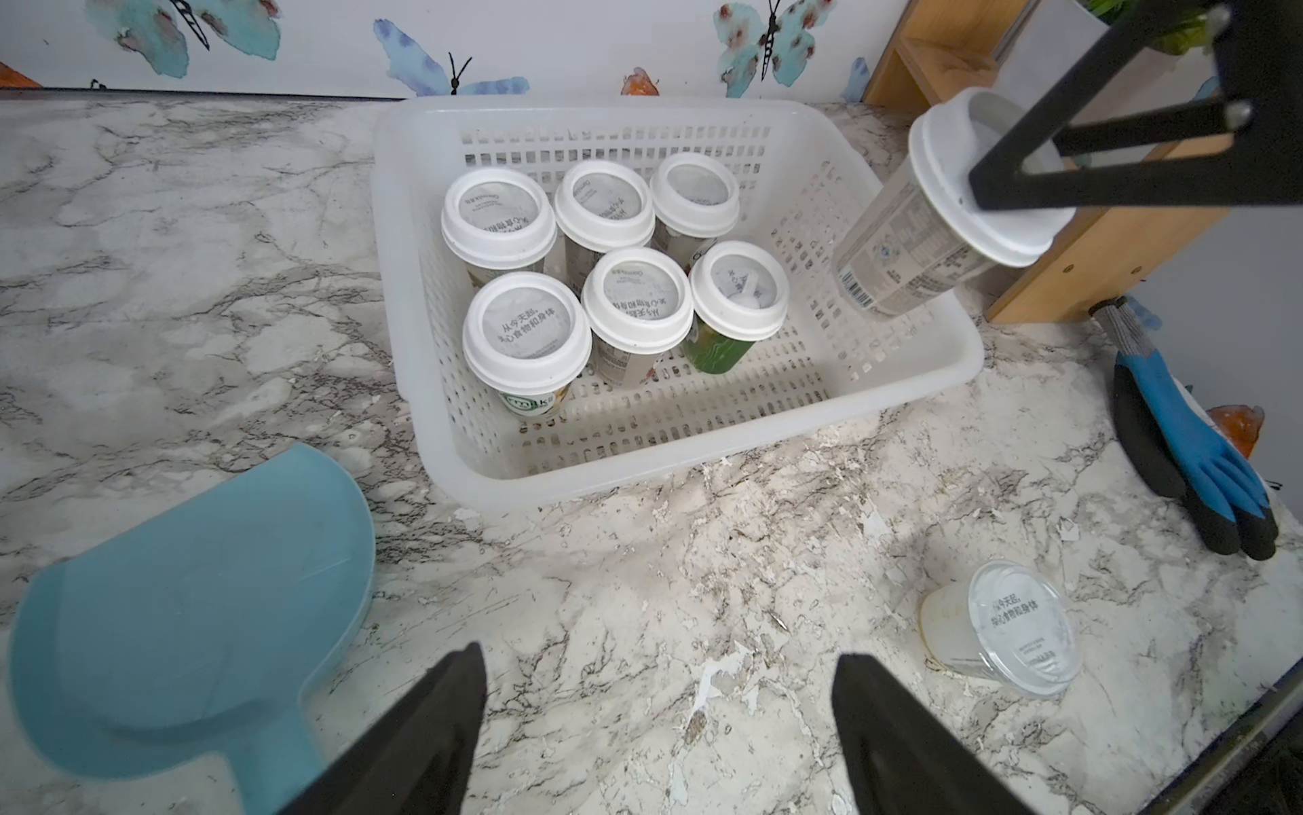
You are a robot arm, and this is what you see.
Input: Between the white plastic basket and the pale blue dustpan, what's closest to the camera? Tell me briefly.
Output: The pale blue dustpan is nearer the lens.
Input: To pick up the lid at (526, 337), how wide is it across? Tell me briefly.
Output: 6.7 centimetres
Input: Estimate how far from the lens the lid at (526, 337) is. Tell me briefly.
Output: About 25.2 centimetres.
